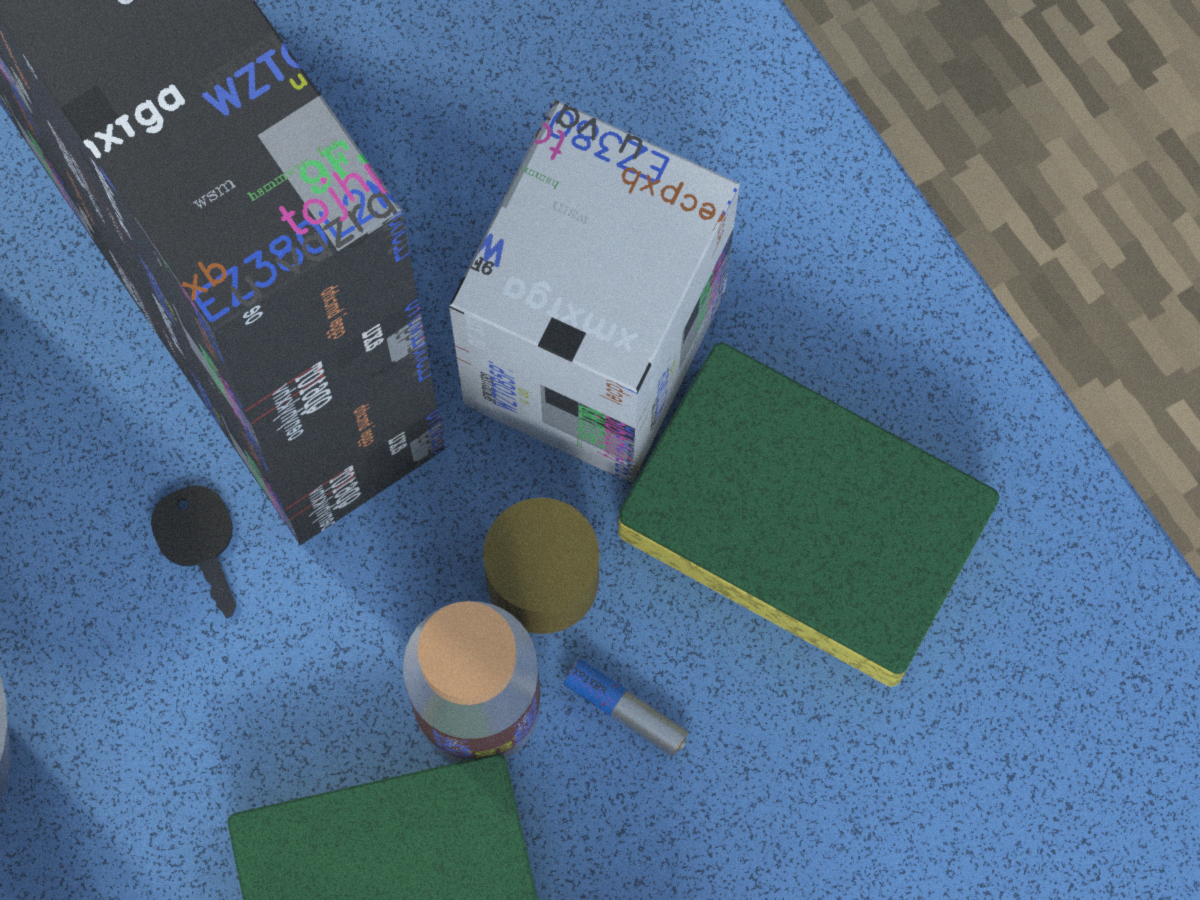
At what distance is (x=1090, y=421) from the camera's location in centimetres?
203.8

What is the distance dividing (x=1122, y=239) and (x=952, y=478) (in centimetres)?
95.7

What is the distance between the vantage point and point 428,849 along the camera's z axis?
3.640 feet

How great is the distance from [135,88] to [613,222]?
0.196 m

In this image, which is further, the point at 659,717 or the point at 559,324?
the point at 659,717

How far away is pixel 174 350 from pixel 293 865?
17.4cm

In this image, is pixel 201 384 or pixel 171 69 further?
pixel 201 384

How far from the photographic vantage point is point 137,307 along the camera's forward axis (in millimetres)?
1183

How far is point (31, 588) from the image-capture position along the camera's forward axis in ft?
3.806

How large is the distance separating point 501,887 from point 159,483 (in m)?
0.186

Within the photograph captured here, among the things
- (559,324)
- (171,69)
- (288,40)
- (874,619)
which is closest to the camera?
(171,69)

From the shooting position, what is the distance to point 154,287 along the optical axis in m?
1.018

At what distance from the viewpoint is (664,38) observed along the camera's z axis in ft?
3.956

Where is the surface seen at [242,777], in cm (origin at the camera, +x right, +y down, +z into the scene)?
(-11.9, 10.9, 114.6)

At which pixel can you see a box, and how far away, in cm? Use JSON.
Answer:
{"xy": [593, 290], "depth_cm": 105.2}

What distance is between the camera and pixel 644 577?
1.162 meters

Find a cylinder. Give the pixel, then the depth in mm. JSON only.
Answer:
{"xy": [542, 564], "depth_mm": 1121}

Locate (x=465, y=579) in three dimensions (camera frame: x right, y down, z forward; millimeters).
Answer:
(-45, 44, 1161)

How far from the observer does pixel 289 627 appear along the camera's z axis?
1157 mm
